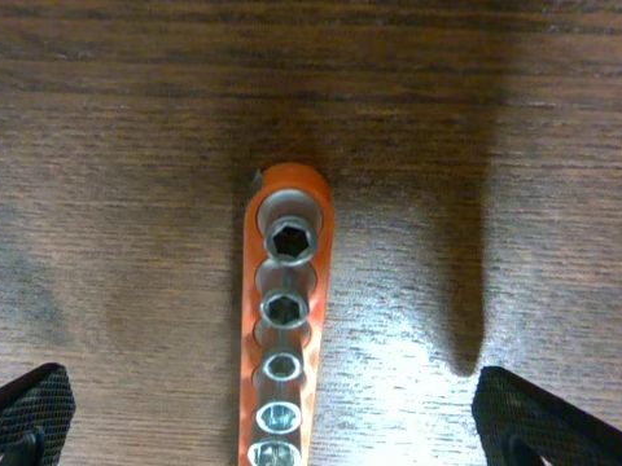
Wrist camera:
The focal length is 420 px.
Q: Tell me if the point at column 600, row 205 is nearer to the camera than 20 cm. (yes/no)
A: yes
